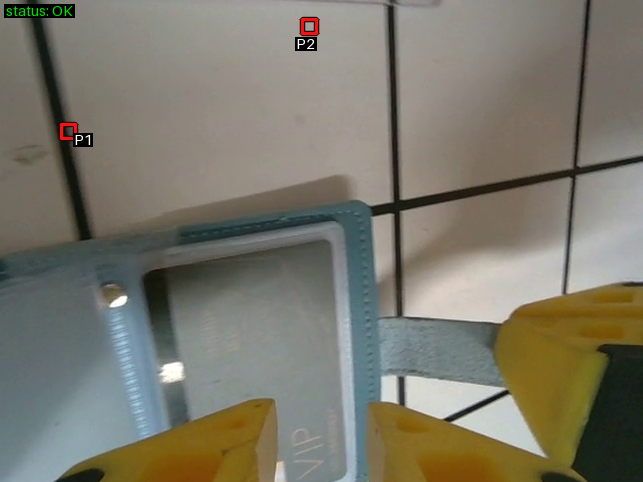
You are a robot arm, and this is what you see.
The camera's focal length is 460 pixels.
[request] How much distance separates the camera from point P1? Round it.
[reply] About 11 cm.
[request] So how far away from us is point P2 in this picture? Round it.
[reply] About 14 cm.
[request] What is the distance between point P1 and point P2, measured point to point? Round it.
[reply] About 7 cm.
